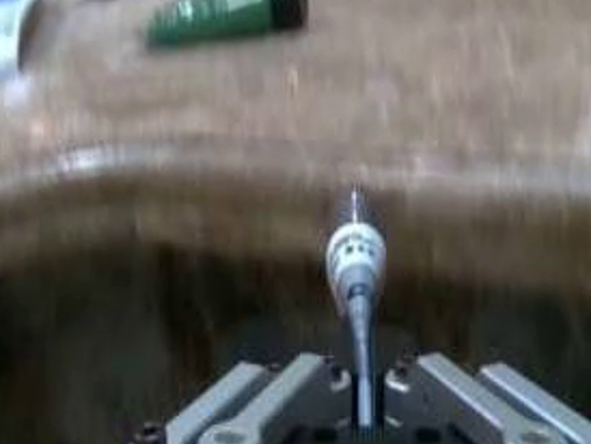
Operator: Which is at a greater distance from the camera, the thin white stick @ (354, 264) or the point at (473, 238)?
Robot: It's the point at (473, 238).
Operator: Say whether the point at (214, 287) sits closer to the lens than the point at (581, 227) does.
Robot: No
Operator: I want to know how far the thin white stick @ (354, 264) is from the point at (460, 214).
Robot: About 68 millimetres.
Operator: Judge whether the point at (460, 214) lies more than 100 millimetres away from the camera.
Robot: Yes
